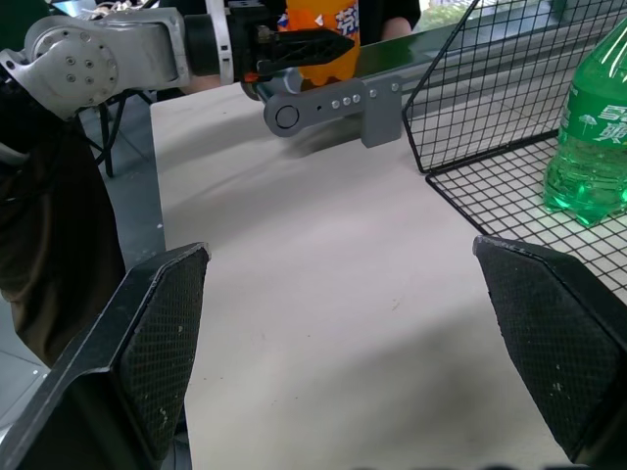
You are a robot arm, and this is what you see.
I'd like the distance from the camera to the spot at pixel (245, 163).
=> 40.1 centimeters
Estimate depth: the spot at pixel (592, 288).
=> 6.7 centimeters
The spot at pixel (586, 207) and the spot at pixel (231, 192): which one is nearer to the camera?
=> the spot at pixel (586, 207)
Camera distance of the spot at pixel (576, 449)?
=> 6.7 centimeters
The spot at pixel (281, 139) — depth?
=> 42.5 centimeters
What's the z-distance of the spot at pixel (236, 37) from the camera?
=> 29.9 centimeters
